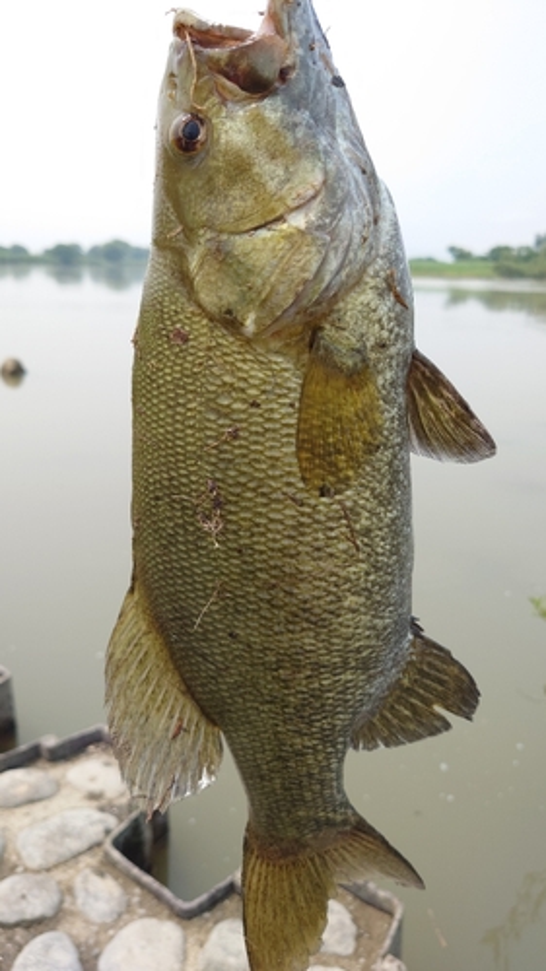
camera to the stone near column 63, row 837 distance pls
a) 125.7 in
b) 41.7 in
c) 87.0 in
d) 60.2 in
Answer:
c)
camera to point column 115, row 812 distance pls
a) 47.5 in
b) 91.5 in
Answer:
b)
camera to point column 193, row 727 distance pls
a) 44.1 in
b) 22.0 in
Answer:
a)
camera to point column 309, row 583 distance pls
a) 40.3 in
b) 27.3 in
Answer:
a)
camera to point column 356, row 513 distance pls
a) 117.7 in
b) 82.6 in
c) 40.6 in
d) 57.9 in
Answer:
c)
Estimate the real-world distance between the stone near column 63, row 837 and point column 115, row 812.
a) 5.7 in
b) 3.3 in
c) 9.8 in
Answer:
a)
